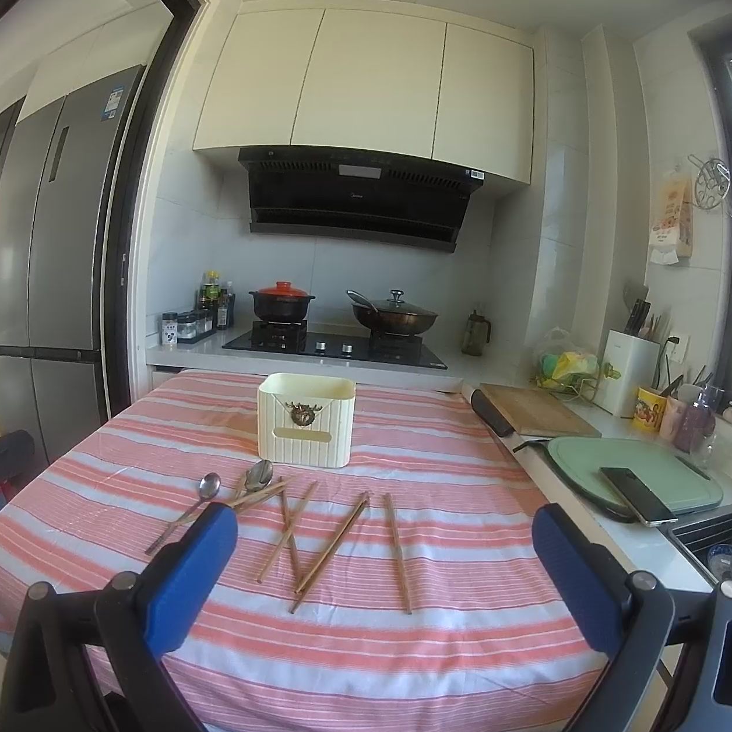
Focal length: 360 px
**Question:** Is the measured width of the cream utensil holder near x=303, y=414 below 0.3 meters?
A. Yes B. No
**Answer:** A

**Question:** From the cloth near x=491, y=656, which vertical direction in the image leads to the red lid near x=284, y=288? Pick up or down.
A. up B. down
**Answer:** A

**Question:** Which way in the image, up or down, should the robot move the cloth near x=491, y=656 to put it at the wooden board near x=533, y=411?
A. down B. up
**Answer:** B

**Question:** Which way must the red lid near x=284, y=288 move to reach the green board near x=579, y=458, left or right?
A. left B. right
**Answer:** B

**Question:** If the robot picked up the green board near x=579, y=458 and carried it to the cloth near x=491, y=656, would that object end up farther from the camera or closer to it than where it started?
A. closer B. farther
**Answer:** A

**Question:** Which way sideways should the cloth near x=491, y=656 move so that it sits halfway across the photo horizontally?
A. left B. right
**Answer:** A

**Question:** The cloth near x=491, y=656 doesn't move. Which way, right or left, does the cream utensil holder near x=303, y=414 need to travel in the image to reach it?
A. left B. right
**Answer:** B

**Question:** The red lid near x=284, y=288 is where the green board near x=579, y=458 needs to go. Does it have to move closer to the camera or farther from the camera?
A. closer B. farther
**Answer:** B

